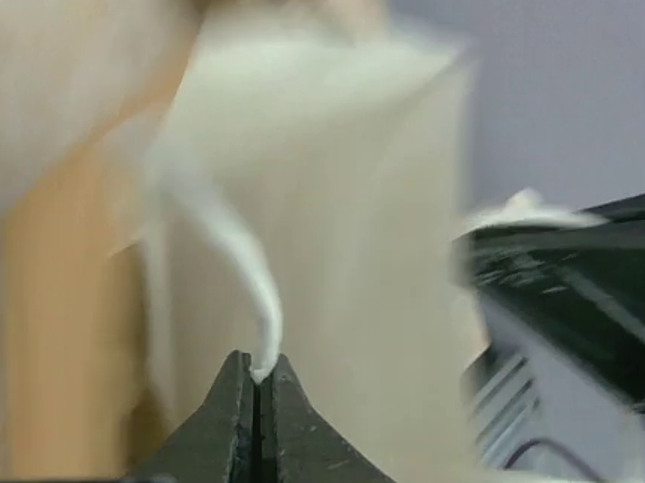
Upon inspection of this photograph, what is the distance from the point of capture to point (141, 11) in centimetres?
49.8

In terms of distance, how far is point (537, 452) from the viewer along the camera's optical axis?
0.84 m

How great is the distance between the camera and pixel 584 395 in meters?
0.83

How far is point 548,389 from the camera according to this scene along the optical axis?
33.84 inches

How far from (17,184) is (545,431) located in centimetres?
73.4

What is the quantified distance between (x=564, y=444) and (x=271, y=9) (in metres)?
0.66

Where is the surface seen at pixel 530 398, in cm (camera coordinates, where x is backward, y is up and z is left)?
(-85.4, -20.5, -26.7)

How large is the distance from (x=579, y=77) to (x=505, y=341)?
0.33m

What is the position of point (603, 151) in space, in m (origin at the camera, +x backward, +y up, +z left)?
(-0.744, 0.096, -0.304)

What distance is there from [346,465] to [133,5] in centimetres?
48.5

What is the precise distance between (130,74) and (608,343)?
0.38m

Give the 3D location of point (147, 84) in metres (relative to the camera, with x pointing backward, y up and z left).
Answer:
(-0.488, 0.119, 0.134)

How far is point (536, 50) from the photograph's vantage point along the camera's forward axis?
759 mm

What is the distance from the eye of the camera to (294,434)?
93 millimetres

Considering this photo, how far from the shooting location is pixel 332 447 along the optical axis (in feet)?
0.29

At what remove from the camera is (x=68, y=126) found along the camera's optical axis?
0.43 metres

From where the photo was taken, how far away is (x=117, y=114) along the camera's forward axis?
0.46 metres
